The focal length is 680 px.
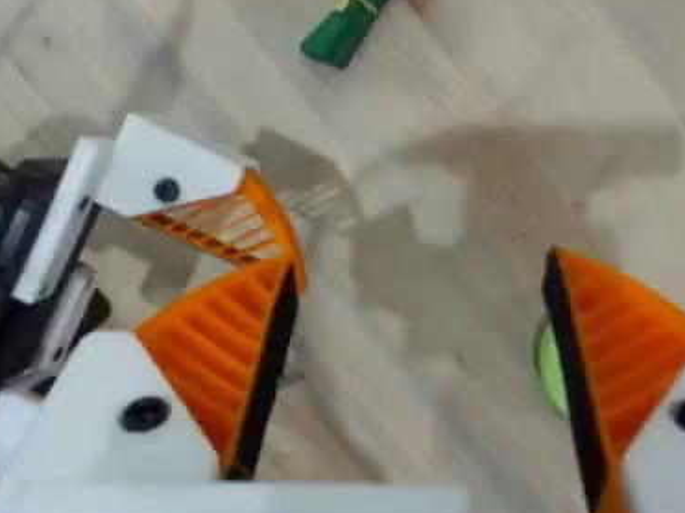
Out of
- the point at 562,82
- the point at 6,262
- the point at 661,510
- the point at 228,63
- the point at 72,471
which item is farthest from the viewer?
the point at 228,63

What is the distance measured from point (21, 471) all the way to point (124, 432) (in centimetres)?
1.8

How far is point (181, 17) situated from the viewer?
1.478 feet

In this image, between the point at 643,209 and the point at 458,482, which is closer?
the point at 643,209

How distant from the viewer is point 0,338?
301 mm

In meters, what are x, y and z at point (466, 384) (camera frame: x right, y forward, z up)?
(0.086, 0.462, -0.089)

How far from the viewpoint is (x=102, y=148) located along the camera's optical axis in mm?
273

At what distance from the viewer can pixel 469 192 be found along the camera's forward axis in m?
0.440

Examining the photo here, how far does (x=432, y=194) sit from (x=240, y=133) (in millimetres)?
135

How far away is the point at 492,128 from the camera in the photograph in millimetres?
431

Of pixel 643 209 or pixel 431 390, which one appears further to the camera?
pixel 431 390

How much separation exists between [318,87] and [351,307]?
0.490ft

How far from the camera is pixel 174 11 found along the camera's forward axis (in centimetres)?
45.1

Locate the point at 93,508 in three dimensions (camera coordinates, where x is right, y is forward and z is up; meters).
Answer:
(-0.042, 0.121, -0.043)

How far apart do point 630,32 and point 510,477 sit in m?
0.309

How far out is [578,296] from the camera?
14.5cm

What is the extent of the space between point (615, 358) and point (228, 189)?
19.0 cm

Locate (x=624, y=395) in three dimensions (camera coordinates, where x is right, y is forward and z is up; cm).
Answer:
(5.0, 11.6, -2.5)

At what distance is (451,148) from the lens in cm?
43.8

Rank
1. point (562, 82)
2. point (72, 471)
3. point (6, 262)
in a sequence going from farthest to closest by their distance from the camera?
1. point (562, 82)
2. point (6, 262)
3. point (72, 471)

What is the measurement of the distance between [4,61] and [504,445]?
0.430 metres

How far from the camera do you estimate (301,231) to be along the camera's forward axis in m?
0.462
